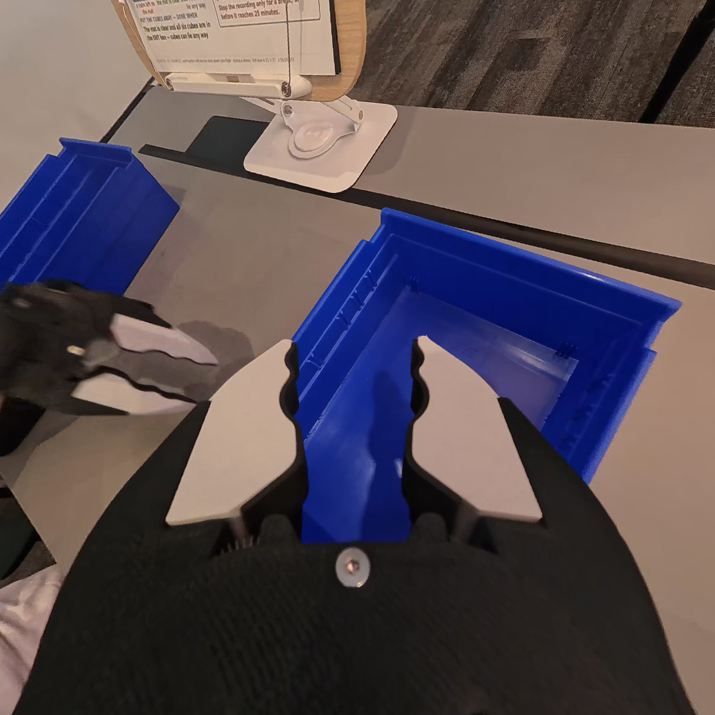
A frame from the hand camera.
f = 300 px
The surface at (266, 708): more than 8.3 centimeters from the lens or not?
no

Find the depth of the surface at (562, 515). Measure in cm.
The camera is 6.2 centimeters from the surface at (562, 515).

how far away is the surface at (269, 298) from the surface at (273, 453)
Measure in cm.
My estimate is 35.5 centimeters.

